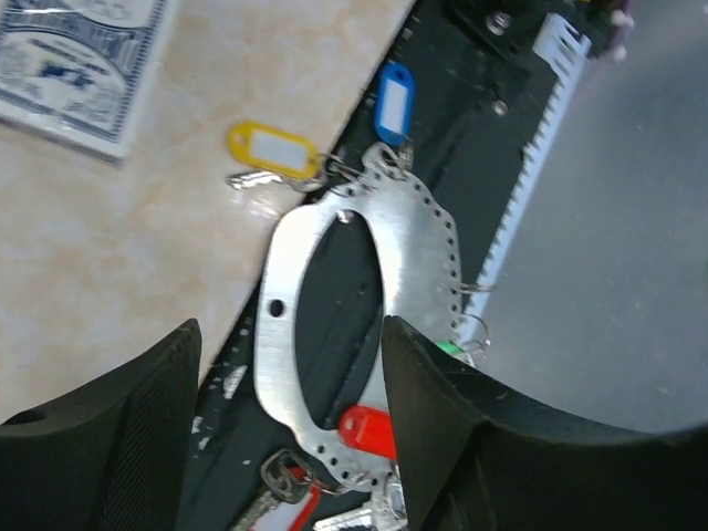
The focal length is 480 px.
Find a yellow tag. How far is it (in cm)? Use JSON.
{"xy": [271, 149], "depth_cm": 24.5}
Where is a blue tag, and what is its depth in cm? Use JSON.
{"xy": [395, 85], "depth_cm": 27.4}
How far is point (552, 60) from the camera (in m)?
0.326
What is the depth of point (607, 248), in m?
0.339
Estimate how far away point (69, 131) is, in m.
0.191
